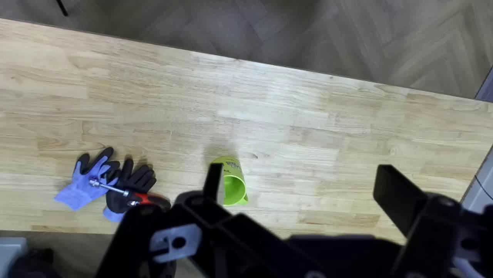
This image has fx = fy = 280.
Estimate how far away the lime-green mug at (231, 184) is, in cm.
69.1
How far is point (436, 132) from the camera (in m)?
0.79
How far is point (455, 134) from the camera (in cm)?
79.9
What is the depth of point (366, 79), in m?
1.46
